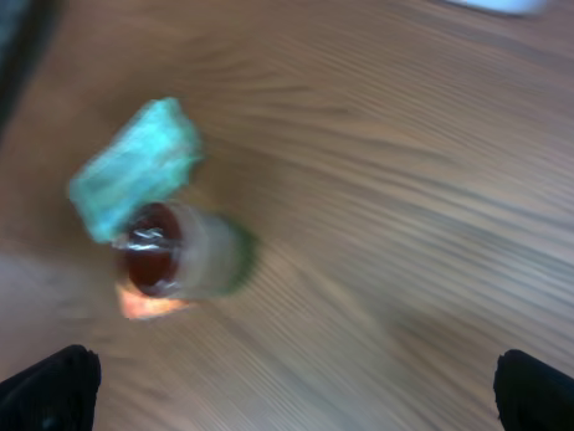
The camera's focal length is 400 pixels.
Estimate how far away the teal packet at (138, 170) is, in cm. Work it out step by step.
True span: about 13.0 cm
Edge pixels: (85, 224), (188, 121)
Apparent span = sqrt((188 - 85)^2 + (224 - 121)^2) = 146 px
Depth = focal length * true span / apparent span = 400 * 13.0 / 146 = 35.6 cm
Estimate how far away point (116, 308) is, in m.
0.374
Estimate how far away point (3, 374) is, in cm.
42.1
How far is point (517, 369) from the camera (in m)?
0.086
